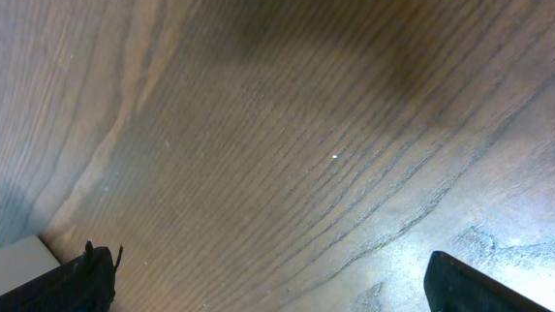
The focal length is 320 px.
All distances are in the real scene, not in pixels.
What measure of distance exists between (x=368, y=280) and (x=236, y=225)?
3.36 inches

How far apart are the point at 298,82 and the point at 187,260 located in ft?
0.500

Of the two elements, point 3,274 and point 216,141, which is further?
point 3,274

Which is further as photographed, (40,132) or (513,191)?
(40,132)

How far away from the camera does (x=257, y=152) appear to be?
184 mm

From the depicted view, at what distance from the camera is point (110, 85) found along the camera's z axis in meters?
0.219

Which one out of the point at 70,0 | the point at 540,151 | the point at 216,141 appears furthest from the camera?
the point at 70,0

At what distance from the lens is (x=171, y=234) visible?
0.750 ft

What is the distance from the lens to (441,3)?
131 mm

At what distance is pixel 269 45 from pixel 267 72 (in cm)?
1.4

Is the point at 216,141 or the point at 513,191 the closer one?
the point at 513,191

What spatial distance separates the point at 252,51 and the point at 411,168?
0.101 meters

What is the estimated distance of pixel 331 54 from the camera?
15.4 centimetres

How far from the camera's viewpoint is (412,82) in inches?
5.63

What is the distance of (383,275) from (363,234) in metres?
0.025

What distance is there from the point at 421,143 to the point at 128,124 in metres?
0.188

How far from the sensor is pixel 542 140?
0.423 ft

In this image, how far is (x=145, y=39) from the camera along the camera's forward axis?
0.645 feet

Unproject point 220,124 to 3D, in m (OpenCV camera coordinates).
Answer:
(-0.035, -0.019, 0.189)

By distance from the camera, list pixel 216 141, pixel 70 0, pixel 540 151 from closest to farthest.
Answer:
pixel 540 151 < pixel 216 141 < pixel 70 0

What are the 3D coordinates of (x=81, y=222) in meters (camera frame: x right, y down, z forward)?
(-0.174, 0.059, 0.272)

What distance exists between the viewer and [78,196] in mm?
265

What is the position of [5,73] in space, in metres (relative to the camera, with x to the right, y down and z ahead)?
(-0.238, -0.073, 0.267)
